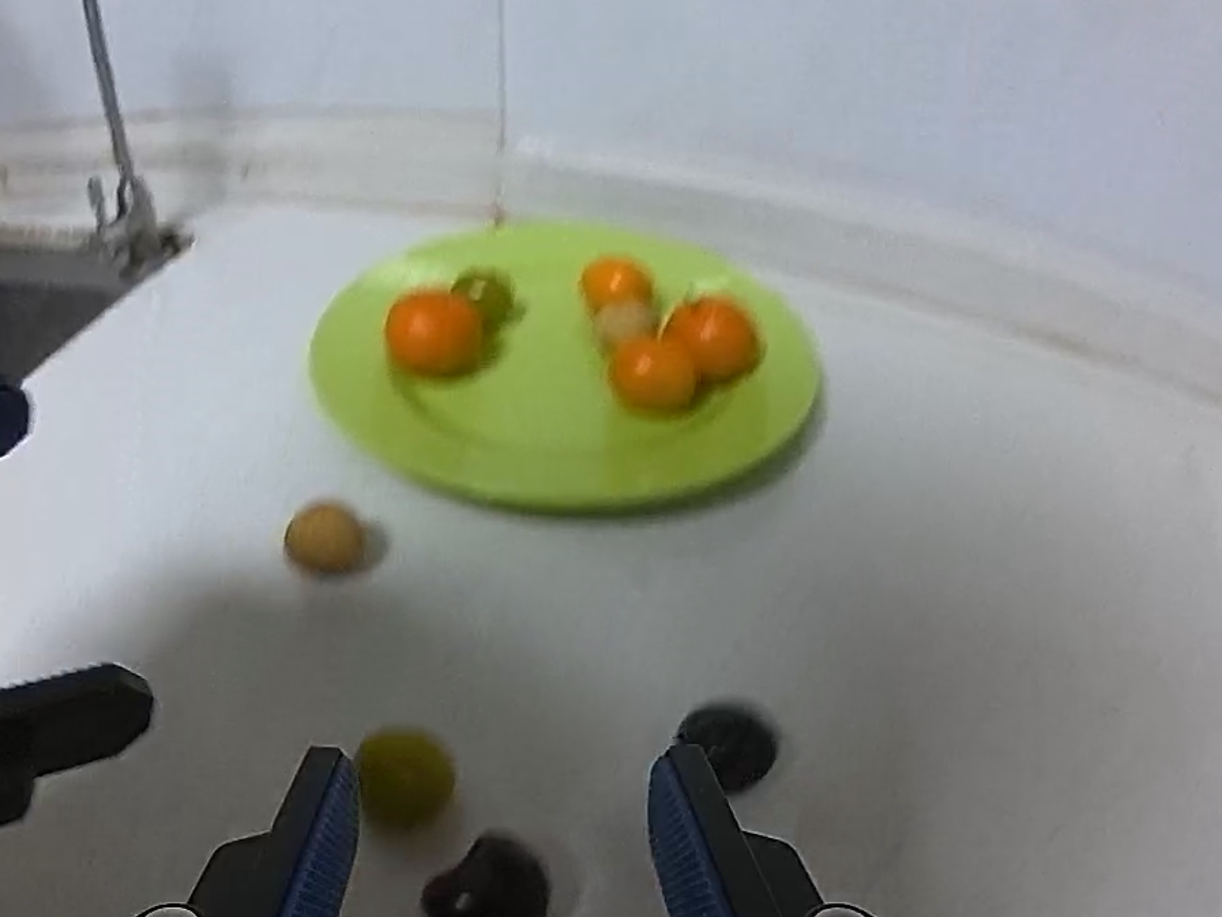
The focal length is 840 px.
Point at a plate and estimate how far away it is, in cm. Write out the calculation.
Location: (531, 432)
Endpoints: (309, 367), (818, 367)
Size in pixels = 818 - 309 = 509 px
Physical size ≈ 21.6 cm
Depth = focal length × physical size / size in pixels = 840 × 21.6 / 509 = 35.6 cm
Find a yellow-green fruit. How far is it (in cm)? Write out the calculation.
Location: (403, 770)
Endpoints: (401, 727), (412, 827)
Size in pixels = √((412 - 401)² + (827 - 727)²) = 101 px
Physical size ≈ 2.6 cm
Depth = focal length × physical size / size in pixels = 840 × 2.6 / 101 = 21.6 cm
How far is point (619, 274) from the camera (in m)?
0.370
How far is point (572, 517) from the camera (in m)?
0.303
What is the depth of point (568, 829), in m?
0.219
